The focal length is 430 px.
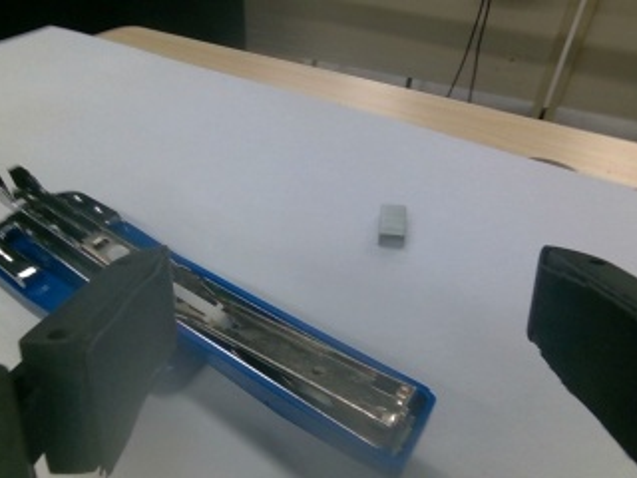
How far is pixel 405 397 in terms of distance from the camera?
113mm

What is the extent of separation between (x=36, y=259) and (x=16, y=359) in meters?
0.043

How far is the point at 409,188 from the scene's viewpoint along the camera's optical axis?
25.1 centimetres

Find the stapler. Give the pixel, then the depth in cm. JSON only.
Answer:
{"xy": [289, 367], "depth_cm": 12.6}

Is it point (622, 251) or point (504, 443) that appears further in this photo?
point (622, 251)

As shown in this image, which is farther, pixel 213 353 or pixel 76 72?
pixel 76 72

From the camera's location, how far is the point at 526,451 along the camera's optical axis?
142mm

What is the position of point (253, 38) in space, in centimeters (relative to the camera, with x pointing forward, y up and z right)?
(158.8, 73.9, -23.9)

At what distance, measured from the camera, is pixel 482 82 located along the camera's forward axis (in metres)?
1.322

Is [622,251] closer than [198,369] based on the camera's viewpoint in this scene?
No

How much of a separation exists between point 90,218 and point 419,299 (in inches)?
5.86

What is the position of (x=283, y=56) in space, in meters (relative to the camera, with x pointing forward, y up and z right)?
(1.570, 0.664, -0.127)

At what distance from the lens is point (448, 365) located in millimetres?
166

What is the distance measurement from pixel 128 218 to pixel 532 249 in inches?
8.27

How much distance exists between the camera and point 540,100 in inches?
50.65

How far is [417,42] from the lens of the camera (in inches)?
52.19

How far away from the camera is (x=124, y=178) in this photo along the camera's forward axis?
10.34 inches

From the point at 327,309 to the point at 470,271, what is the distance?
7.0cm

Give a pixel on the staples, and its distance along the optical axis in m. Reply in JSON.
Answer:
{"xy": [393, 226], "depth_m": 0.217}
